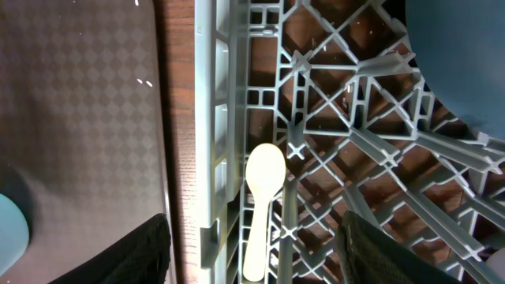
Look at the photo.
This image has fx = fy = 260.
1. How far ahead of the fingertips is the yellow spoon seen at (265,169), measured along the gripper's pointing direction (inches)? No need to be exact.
4 inches or so.
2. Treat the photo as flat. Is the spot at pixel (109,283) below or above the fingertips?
The spot at pixel (109,283) appears below the fingertips in the photo.
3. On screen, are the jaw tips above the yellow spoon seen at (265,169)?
No.
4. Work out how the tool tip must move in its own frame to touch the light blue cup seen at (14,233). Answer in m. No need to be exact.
Move the gripper 0.27 meters left, 0.15 meters down and 0.15 meters forward.
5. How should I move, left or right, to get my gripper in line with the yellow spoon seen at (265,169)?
Right, no doubt.
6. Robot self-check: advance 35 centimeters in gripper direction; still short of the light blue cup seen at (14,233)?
No.
